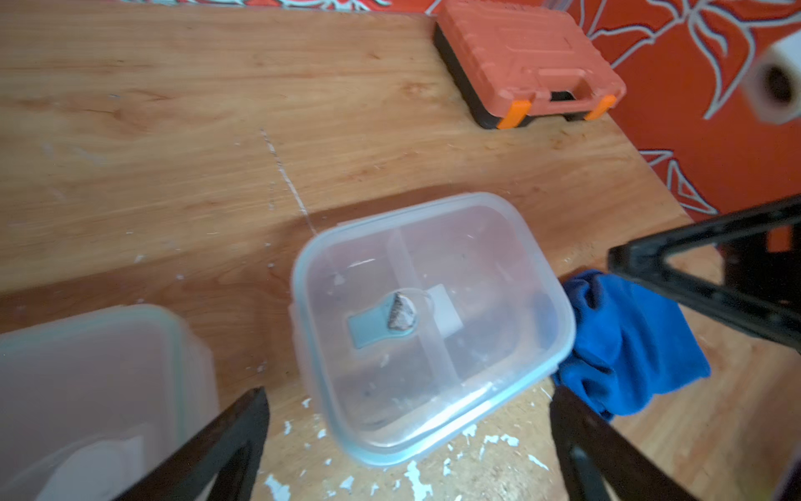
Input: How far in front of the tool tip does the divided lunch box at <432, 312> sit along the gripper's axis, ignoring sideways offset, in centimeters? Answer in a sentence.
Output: In the gripper's forward direction, the gap from the tips to the divided lunch box at <432, 312> measures 14.4 centimeters.
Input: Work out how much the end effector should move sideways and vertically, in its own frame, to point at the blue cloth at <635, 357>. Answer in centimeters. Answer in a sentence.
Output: To center the blue cloth at <635, 357> on the tool axis, the gripper moves 21.4 centimeters right and 11.9 centimeters down.
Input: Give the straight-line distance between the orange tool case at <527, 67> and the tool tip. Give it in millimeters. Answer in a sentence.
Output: The Euclidean distance from the gripper fingertips to the orange tool case at <527, 67> is 426 millimeters.
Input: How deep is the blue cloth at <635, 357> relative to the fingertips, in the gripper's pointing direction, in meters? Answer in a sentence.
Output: For the fingertips to be even with the blue cloth at <635, 357>, the arm must advance 0.124 meters.
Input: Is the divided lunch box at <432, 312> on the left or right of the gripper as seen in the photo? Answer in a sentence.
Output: Relative to the gripper, the divided lunch box at <432, 312> is on the right.
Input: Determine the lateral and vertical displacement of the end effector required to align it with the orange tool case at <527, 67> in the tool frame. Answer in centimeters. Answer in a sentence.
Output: The alignment correction needed for the orange tool case at <527, 67> in the gripper's frame is 16.5 centimeters right and 11.5 centimeters up.
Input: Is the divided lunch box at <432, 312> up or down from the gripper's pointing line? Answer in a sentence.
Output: In gripper coordinates, the vertical direction toward the divided lunch box at <432, 312> is down.
